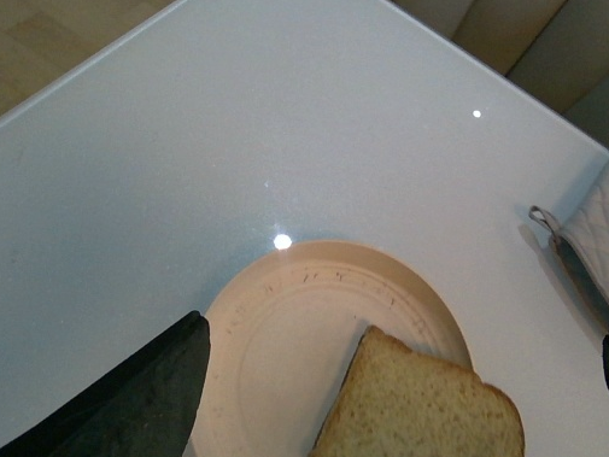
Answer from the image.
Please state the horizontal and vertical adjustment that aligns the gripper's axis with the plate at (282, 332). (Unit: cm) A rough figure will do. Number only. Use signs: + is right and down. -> (-7, 18)
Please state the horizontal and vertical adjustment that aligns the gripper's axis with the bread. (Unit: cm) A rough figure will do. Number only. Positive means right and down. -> (3, 22)
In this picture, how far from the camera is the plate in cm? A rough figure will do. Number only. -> 37
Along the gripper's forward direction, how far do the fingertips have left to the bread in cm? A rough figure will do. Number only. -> 14
